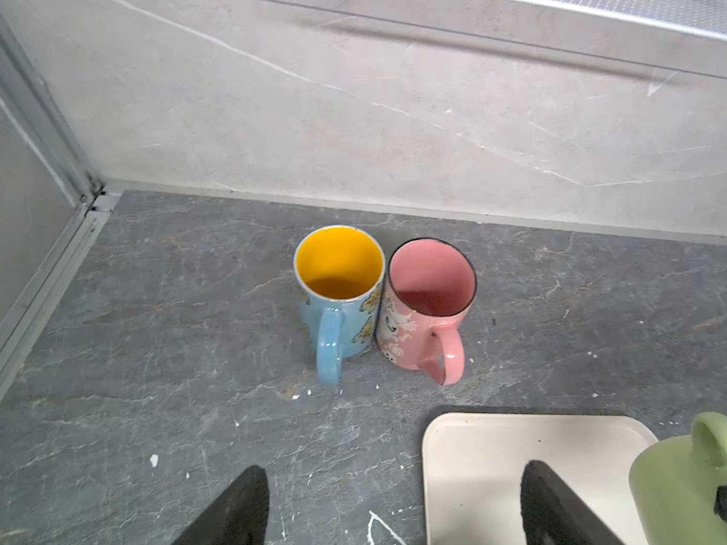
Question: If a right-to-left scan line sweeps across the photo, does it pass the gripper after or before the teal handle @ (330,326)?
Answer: before

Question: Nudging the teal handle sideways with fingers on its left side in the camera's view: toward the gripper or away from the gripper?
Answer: toward the gripper

